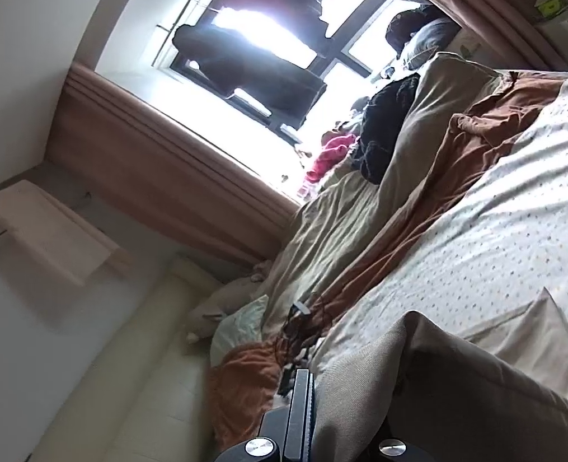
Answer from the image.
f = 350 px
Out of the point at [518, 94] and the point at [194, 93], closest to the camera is the point at [518, 94].
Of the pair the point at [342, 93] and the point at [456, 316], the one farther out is the point at [342, 93].
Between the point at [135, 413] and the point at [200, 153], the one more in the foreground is the point at [135, 413].
